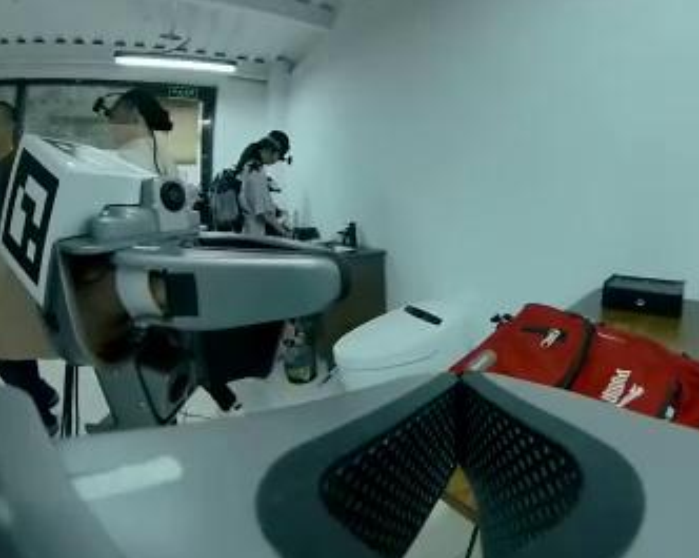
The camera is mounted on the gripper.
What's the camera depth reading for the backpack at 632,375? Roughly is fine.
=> 0.3 m.
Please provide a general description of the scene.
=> The photo shows a white-walled room seen from behind a gripper with dark, perforated fingers, with another grey device bearing a black-and-white square marker on the left. A white toilet stands near the centre, and a red bag lies to the right near a black box. In the background, people wearing head-mounted gear are present, one of whom stands at a counter with a backpack on.
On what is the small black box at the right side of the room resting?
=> On a brown wooden surface.
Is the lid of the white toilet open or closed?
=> The lid of the toilet is closed.
